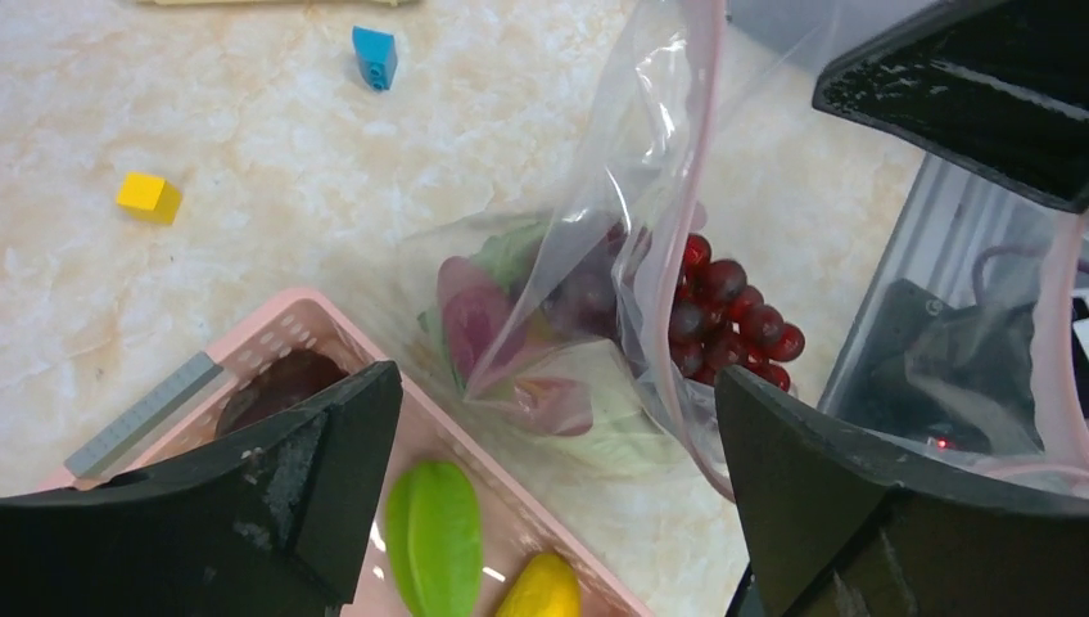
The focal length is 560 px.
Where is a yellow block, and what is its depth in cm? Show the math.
Location: (149, 198)
Edges: (143, 220), (154, 176)
Size in pixels = sqrt((154 - 143)^2 + (220 - 176)^2) = 45 px
True size: about 3.2 cm
Distance = focal length * true size / size in pixels = 560 * 3.2 / 45 = 39.8 cm
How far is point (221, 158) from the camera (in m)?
0.414
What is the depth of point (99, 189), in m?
0.393
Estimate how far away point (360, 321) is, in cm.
39.6
